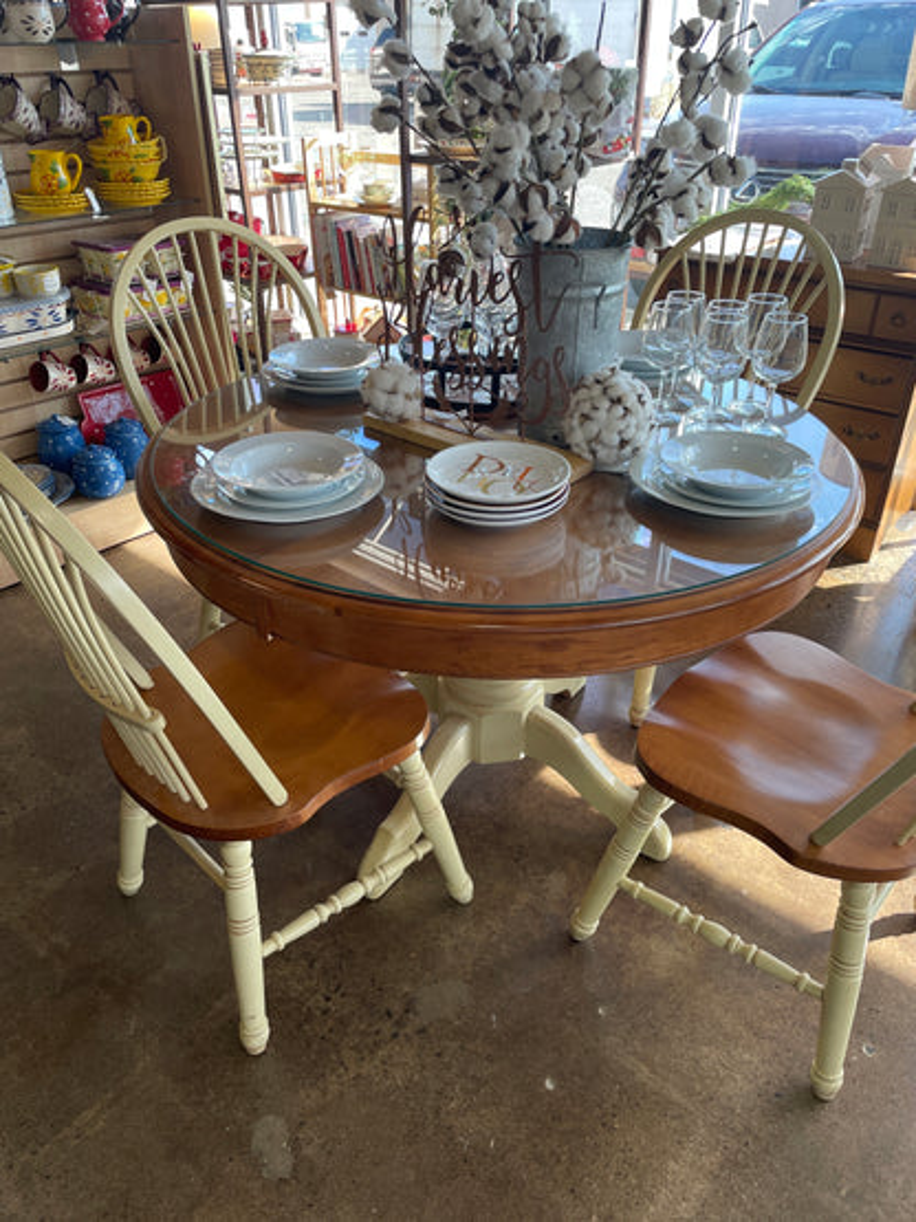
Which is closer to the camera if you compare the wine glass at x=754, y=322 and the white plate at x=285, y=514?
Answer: the white plate
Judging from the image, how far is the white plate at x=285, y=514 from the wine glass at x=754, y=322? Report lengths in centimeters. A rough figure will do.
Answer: 81 centimeters
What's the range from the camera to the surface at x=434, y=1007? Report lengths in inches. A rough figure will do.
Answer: 77 inches
